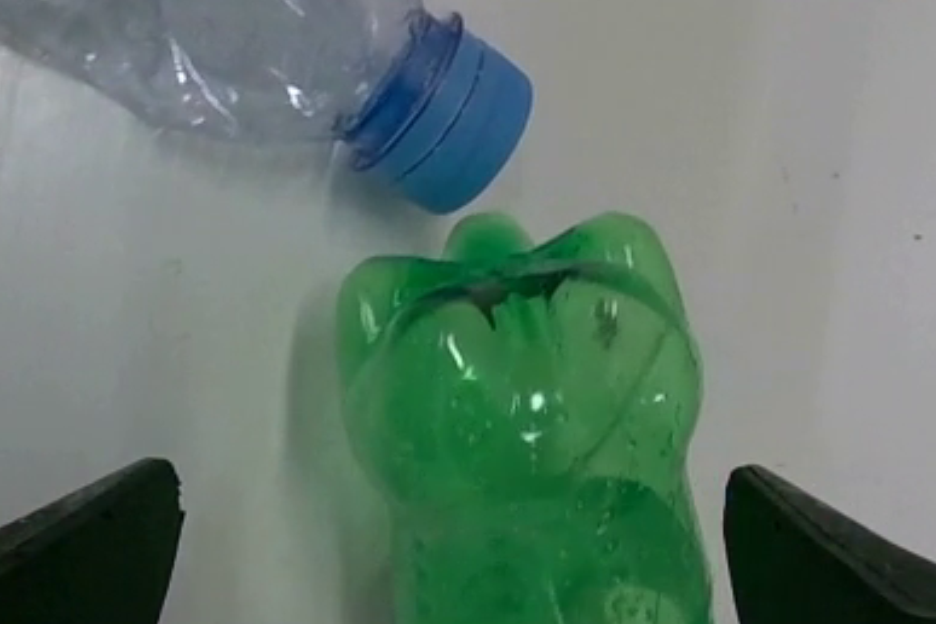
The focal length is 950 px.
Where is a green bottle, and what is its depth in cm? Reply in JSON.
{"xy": [535, 588], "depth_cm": 15.2}
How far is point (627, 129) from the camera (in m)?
0.22
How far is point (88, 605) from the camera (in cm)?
11.7
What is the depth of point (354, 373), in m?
0.16
